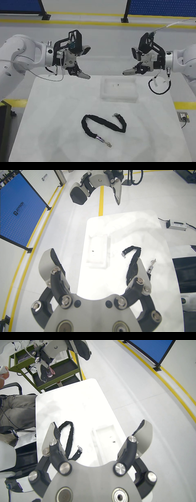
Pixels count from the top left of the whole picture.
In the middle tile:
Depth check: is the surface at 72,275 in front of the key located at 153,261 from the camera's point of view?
No.
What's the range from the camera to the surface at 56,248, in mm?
Approximately 1544mm.
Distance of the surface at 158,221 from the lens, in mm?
Approximately 535mm.
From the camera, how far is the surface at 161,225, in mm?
Approximately 1164mm.
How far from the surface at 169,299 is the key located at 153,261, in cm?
Approximately 21.2cm.
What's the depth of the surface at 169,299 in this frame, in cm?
Approximately 34.9cm.
